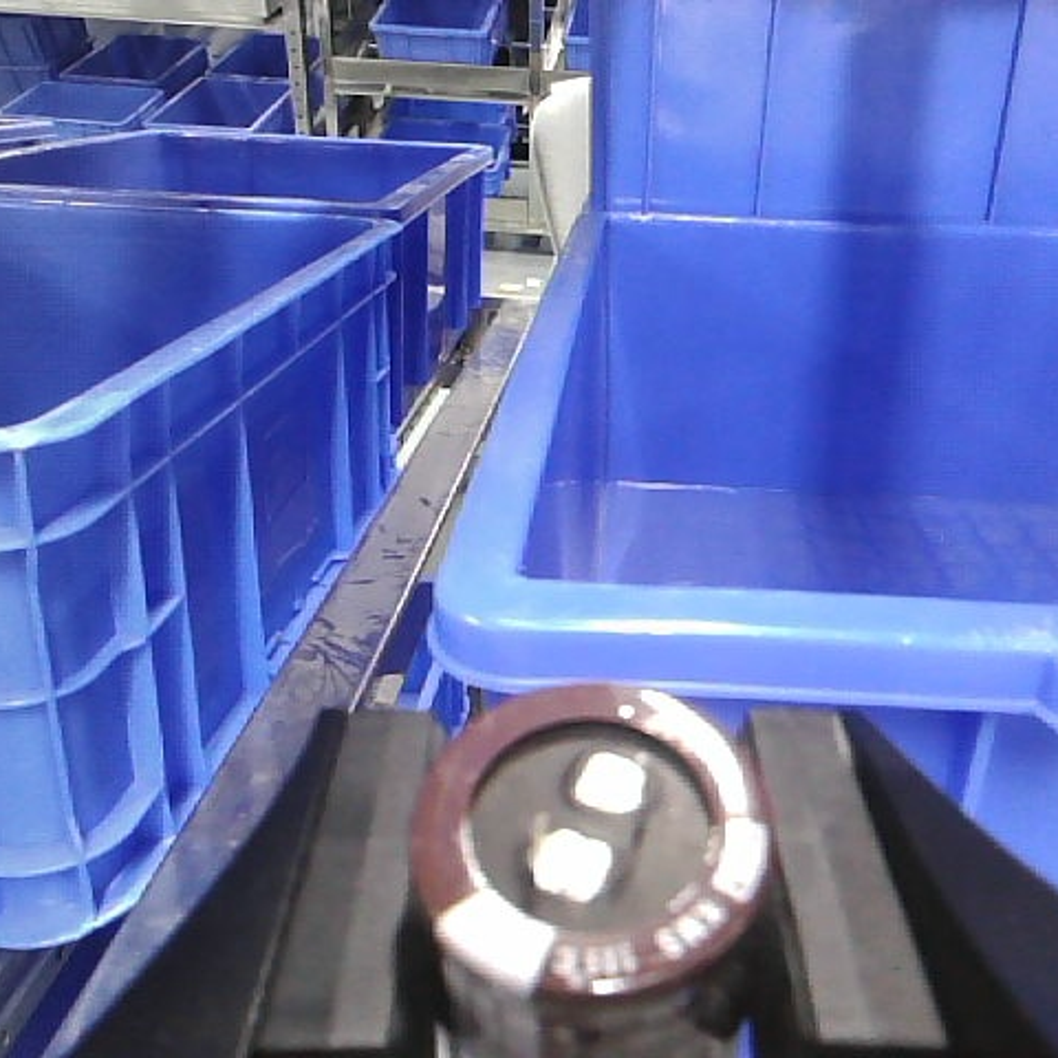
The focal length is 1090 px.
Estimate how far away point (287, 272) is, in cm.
62.6
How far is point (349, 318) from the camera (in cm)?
52.2
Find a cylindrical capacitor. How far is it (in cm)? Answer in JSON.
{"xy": [591, 838], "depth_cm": 8.9}
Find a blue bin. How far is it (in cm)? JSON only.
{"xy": [135, 419], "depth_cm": 31.0}
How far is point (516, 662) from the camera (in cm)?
20.1
